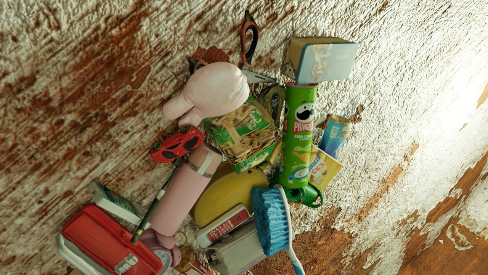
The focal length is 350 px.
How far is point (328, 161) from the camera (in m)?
0.926
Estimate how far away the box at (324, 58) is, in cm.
75.9
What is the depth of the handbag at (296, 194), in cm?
90.4
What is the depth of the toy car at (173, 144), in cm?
65.4
